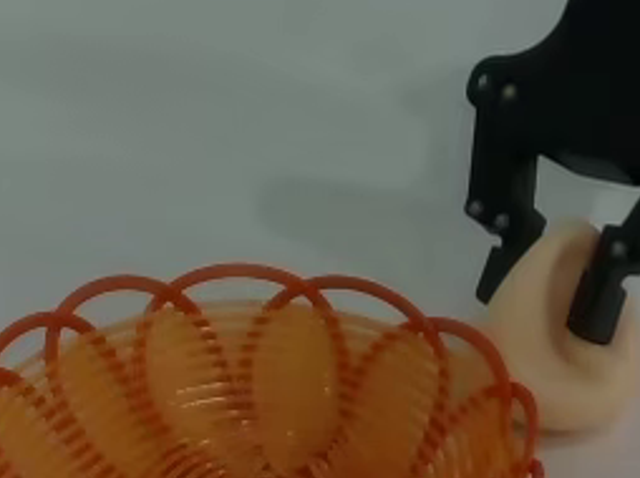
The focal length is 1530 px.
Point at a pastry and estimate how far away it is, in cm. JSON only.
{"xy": [585, 371], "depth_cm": 45.7}
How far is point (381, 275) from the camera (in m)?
0.552
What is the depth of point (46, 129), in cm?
64.1
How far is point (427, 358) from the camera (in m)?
0.409
